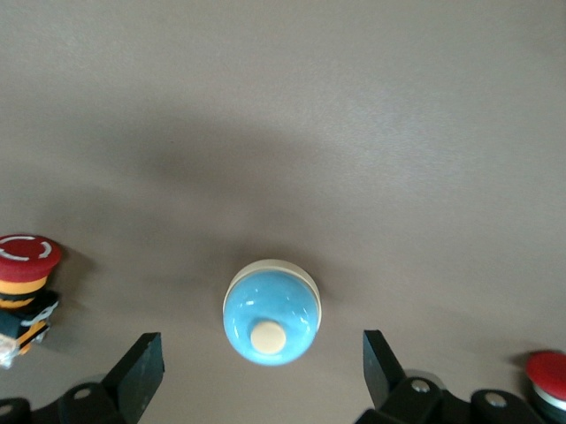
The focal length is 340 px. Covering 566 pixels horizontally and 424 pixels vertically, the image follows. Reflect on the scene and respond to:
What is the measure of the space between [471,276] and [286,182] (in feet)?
0.440

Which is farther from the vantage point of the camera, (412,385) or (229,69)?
(229,69)

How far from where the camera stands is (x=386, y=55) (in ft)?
0.635

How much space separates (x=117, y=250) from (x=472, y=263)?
22.9 centimetres

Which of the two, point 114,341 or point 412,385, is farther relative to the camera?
point 114,341

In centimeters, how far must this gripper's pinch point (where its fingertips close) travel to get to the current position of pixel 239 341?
3.9

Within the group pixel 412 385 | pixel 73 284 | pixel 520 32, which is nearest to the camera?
pixel 412 385

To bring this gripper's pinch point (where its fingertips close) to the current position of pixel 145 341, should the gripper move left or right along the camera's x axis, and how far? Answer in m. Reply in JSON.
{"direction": "left", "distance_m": 0.046}

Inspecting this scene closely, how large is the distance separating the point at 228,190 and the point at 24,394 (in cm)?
21.4

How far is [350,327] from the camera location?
22.9cm

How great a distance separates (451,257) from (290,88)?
5.72 inches

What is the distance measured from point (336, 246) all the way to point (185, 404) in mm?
158

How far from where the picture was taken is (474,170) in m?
0.206

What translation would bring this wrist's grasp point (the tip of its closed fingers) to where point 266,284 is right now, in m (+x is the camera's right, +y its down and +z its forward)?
(0.000, -0.018, 0.034)

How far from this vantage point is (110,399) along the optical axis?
10.1 centimetres

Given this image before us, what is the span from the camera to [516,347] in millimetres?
228

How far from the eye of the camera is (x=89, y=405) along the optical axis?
0.322 ft

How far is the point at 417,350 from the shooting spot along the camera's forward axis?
23.1 cm

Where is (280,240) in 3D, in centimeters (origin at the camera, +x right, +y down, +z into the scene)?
(-0.3, 1.7, 21.8)

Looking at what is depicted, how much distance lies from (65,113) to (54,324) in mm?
143

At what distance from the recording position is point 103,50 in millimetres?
197

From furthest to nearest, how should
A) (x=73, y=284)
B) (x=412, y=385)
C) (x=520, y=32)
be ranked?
1. (x=73, y=284)
2. (x=520, y=32)
3. (x=412, y=385)

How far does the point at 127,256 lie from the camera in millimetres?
222

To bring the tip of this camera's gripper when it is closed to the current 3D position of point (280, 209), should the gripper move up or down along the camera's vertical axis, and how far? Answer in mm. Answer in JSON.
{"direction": "up", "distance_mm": 62}

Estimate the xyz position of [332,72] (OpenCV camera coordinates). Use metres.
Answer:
(0.027, -0.081, 0.196)

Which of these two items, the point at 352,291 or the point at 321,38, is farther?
the point at 352,291

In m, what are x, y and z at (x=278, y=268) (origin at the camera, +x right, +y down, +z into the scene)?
(-0.004, 0.034, 0.211)
